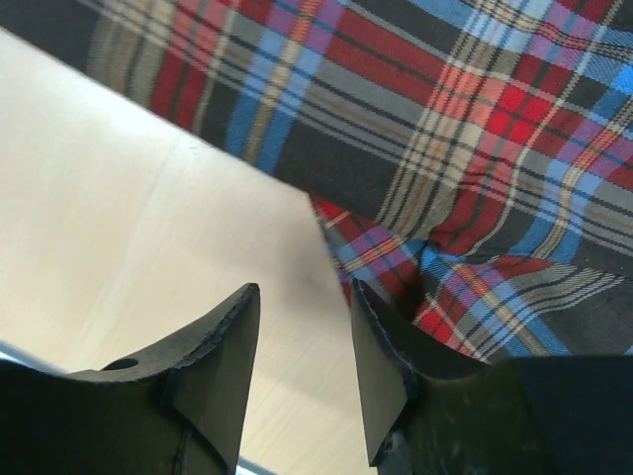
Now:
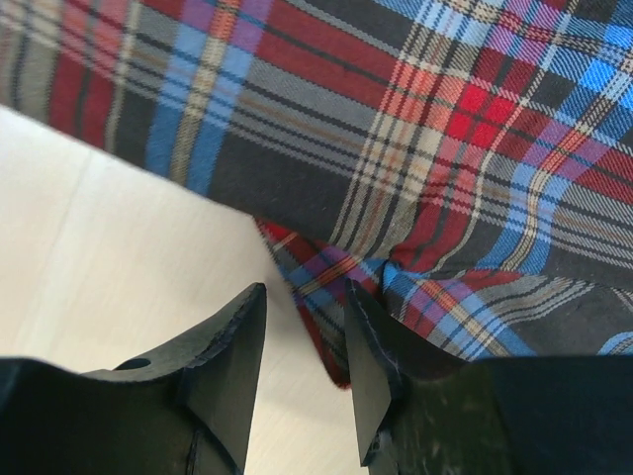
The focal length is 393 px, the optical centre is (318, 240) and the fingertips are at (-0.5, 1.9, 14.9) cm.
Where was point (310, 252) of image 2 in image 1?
[357, 231]
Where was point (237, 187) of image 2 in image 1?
[299, 167]
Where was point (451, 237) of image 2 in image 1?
[486, 222]
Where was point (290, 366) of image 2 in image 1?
[324, 346]
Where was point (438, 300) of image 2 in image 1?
[472, 285]
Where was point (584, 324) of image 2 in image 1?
[612, 318]
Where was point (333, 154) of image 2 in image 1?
[384, 143]
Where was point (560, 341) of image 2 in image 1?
[588, 334]
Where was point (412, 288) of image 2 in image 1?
[448, 272]
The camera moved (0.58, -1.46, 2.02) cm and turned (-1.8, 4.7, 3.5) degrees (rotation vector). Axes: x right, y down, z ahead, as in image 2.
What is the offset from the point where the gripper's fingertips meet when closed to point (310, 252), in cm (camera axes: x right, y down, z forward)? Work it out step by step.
Same point in image 1: (357, 231)
Lens distortion: small
Corrected for the turn = (357, 231) rotated by (1.8, -4.7, -3.5) degrees = (324, 217)
Parallax in y = 217 - 252 = -35 px
Pixels from centre = 217 - 240 = -23 px
Depth = (focal length · move down - pixels from centre · move ahead) / parallax = (393 · (-1.46) - (-23) · 2.02) / (-35) = (-573.78 - (-46.46)) / (-35) = -527.32 / (-35) = 15.1 cm
Right of the camera = (x - centre x) · depth / focal length = (310 - 318) · 15.1 / 393 = -0.3 cm
Down from the camera = (y - centre y) · depth / focal length = (252 - 240) · 15.1 / 393 = 0.5 cm
Offset = (right, down, depth) - fingertips = (-0.3, 0.5, 15.1) - (-0.5, 1.9, 14.9) = (0.2, -1.4, 0.2) cm
If I closed now, would that point be between the fingertips? maybe
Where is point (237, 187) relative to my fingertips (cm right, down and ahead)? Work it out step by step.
Same point in image 1: (299, 167)
Lens distortion: small
Corrected for the turn = (299, 167) rotated by (1.8, -4.7, -3.5) degrees = (261, 156)
Parallax in y = 156 - 187 = -31 px
Pixels from centre = 156 - 240 = -84 px
Depth = (focal length · move down - pixels from centre · move ahead) / parallax = (393 · (-1.46) - (-84) · 2.02) / (-31) = (-573.78 - (-169.68)) / (-31) = -404.1 / (-31) = 13.0 cm
Right of the camera = (x - centre x) · depth / focal length = (237 - 318) · 13.0 / 393 = -2.7 cm
Down from the camera = (y - centre y) · depth / focal length = (187 - 240) · 13.0 / 393 = -1.8 cm
Offset = (right, down, depth) - fingertips = (-2.7, -1.8, 13.0) - (-0.5, 1.9, 14.9) = (-2.2, -3.7, -1.9) cm
If I closed now, would that point be between the fingertips? no
